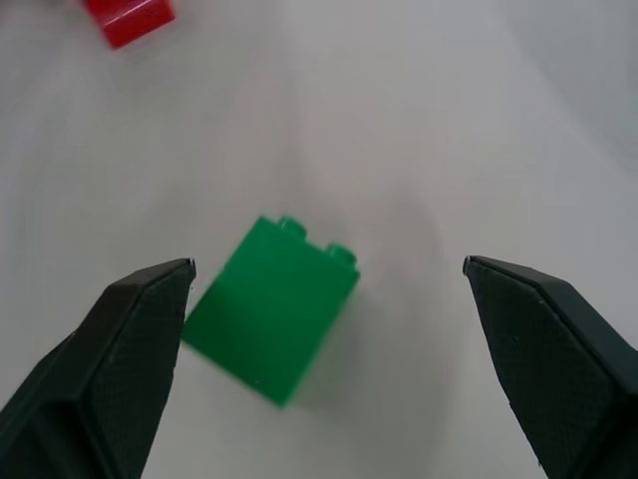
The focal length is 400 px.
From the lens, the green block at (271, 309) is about 10 cm away.
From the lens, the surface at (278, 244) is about 11 cm away.
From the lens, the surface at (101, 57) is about 16 cm away.
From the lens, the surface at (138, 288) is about 7 cm away.
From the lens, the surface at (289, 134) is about 15 cm away.
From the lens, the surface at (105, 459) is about 6 cm away.
